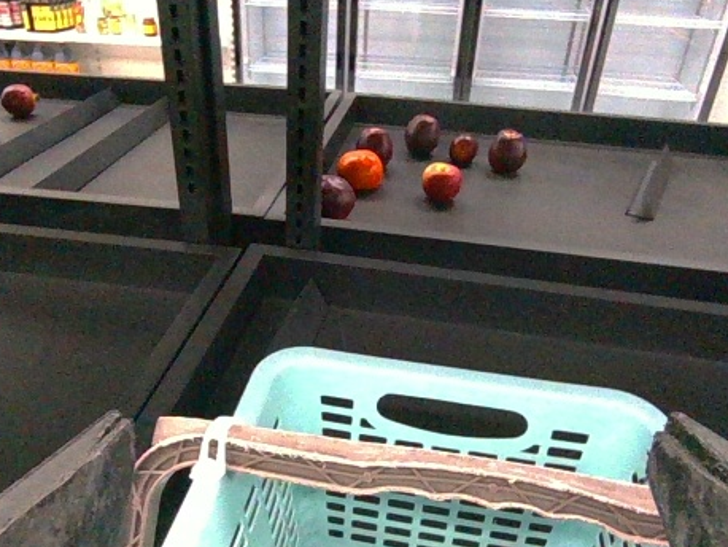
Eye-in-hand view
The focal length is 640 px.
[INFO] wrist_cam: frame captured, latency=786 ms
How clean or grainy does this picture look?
The picture looks grainy, with visible noise in the dark areas and a bright, washed-out background.

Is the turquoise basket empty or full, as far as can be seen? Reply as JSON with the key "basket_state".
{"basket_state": "empty"}

How far off is pixel x=221, y=544 from whoever took this picture in centimeters?
about 35.3 cm

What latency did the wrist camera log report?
786 ms

Is pixel x=685, y=374 at less than 50 cm from the camera?
no

Could you figure out which of the basket near x=458, y=377 and the handle near x=428, y=474 is farther away?
the basket

Is distance camera to pixel x=477, y=191 smaller than 300 cm?
yes

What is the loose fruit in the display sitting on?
a black shelf

